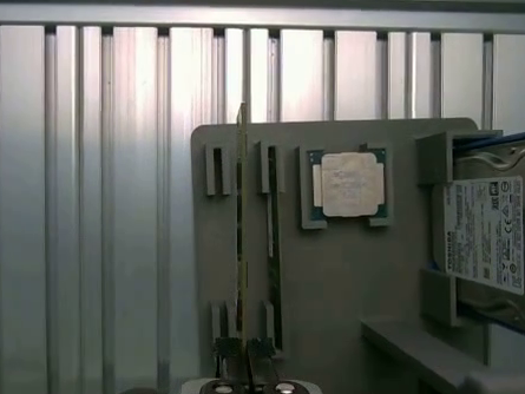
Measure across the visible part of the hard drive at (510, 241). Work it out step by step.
True size: about 10.4 cm
Opposite edges: (510, 136), (510, 327)
Apparent size = 327 - 136 = 191 px
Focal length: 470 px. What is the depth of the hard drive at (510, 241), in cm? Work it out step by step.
Distance from the camera = focal length * true size / apparent size = 470 * 10.4 / 191 = 25.6 cm
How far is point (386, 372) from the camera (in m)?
0.332
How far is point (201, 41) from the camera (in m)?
0.332
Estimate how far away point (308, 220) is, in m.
0.317
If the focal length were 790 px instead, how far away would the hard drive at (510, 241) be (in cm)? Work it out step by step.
Distance from the camera = focal length * true size / apparent size = 790 * 10.4 / 191 = 43.0 cm
